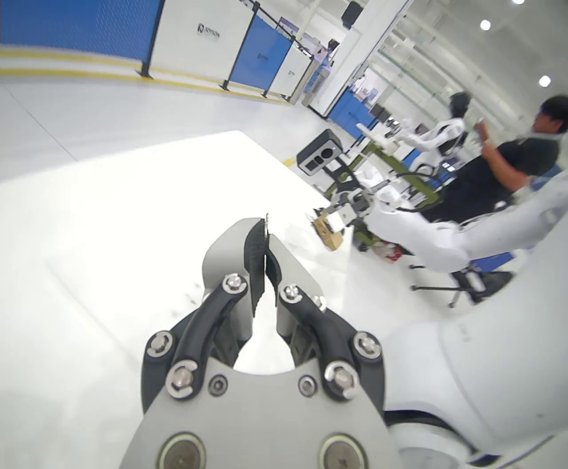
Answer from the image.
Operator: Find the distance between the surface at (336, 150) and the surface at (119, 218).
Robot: 35.7 centimeters
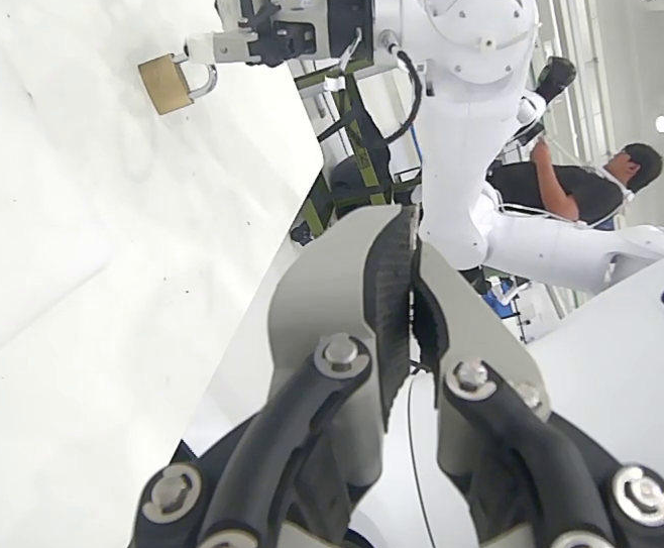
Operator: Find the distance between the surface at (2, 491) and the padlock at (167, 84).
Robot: 32.7 centimeters
